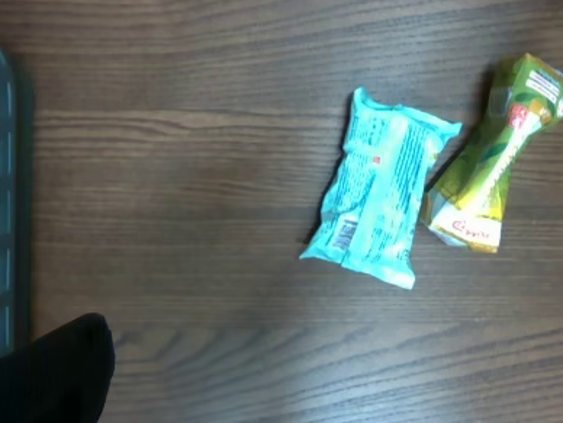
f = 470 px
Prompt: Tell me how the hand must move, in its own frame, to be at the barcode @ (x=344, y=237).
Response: 0.4 centimeters left, 11.3 centimeters down, 20.7 centimeters forward.

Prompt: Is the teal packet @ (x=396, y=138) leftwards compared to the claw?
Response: No.

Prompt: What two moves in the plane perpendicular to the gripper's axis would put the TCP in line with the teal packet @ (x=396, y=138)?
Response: 3.2 centimeters right, 4.9 centimeters down.

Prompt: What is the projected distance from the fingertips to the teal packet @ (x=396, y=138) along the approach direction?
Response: 23.3 centimeters.

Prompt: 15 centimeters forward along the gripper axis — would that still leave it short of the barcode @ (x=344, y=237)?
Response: Yes.

